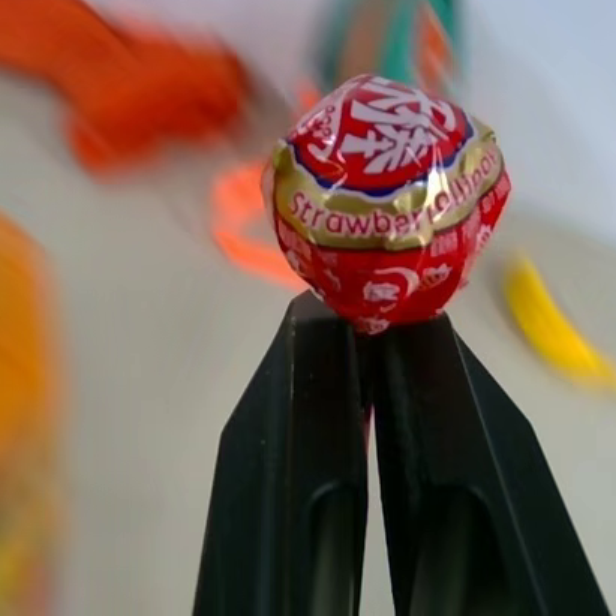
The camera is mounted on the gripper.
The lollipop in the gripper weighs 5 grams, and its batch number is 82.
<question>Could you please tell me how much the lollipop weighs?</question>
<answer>5 grams</answer>
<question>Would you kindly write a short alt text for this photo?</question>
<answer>A wrapped strawberry lollipop held between black gripper fingers above a pale surface with blurred, colourful objects.</answer>
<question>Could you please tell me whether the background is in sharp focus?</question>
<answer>No, the background is heavily blurred.</answer>
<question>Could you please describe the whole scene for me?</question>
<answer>A black gripper reaches up from the bottom of the view and holds a lollipop in a shiny red and gold wrapper. Behind it is a pale surface with several blurred objects in orange, yellow and teal.</answer>
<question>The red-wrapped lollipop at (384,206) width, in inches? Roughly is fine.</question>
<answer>1</answer>
